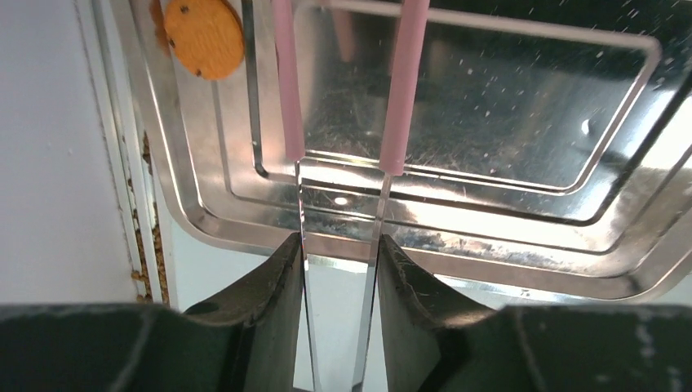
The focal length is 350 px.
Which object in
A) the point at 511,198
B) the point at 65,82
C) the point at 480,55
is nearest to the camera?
the point at 480,55

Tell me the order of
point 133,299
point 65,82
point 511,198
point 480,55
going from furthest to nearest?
point 133,299, point 65,82, point 511,198, point 480,55

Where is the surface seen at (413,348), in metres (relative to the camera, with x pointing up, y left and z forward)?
(-0.031, -0.013, 0.072)

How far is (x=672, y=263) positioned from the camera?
22.4 cm

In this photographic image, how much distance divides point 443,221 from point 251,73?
0.152m

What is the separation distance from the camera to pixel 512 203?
22.3 centimetres

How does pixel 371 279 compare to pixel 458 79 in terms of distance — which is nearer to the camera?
pixel 458 79

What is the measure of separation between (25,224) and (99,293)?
138 millimetres

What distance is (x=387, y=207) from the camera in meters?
0.234

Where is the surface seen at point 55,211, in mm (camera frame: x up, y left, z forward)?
(-11, 222, 262)

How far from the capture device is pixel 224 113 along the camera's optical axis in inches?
8.31

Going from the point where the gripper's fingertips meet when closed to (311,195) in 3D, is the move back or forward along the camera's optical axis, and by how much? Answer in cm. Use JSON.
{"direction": "forward", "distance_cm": 9.0}

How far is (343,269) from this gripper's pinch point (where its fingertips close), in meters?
0.130

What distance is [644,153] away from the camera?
7.57 inches

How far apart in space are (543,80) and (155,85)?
209mm

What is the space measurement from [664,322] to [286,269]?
0.081m

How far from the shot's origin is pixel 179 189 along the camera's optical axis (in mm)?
240

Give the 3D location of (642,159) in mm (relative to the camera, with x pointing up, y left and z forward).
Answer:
(21, -164, 194)

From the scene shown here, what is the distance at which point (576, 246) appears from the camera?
236 mm

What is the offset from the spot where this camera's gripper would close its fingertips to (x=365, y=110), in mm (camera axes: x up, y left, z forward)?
(66, -12, 49)

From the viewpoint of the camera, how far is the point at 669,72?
0.547ft

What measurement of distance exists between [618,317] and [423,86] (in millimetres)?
168

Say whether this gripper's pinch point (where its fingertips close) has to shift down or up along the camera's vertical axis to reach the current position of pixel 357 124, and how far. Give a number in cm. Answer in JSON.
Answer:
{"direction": "up", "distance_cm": 6.0}

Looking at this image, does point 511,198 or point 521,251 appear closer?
point 511,198

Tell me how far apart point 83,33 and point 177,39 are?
0.117m

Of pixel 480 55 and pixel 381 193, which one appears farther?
pixel 381 193

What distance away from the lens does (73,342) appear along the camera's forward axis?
0.032m
